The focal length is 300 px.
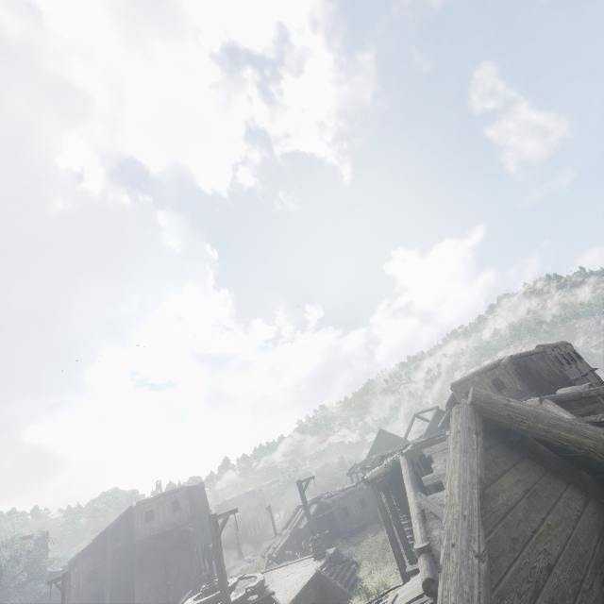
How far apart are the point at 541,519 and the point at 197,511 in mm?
37214

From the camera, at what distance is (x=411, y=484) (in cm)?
1327

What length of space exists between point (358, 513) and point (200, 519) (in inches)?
661

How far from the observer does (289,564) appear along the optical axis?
71.5 feet

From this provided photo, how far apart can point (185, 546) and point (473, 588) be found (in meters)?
37.1

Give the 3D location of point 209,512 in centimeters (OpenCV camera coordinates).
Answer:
(-1010, 2292, 3281)

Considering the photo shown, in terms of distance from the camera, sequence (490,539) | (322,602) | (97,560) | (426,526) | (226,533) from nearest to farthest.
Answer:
(490,539), (426,526), (322,602), (97,560), (226,533)

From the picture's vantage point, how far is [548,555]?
400 centimetres

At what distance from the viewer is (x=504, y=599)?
126 inches

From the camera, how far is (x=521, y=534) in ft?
13.0

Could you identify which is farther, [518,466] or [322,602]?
[322,602]

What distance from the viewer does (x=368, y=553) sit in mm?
23422

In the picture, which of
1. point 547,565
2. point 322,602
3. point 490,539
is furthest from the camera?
point 322,602

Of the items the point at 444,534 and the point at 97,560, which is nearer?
the point at 444,534

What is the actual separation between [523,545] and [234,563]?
169ft

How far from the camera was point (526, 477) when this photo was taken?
15.7 feet

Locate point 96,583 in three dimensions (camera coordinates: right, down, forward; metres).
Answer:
(-19.21, 26.37, 28.27)

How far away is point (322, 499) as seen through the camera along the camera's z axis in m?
33.4

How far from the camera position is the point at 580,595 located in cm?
388

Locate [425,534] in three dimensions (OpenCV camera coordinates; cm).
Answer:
(437, 826, 1072)

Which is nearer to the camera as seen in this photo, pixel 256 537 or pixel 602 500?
pixel 602 500

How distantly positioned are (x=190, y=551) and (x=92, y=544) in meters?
9.48

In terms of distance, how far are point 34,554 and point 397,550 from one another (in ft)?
125
